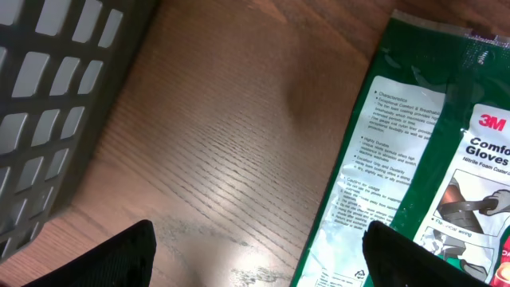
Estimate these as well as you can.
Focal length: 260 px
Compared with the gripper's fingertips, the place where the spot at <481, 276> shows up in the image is lower.
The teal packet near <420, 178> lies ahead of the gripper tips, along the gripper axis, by 8.7 centimeters.
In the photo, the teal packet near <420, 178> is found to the right of the gripper.
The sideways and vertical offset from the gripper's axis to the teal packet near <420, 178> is 12.0 centimeters right and 3.3 centimeters down.
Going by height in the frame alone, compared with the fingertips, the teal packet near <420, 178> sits higher.
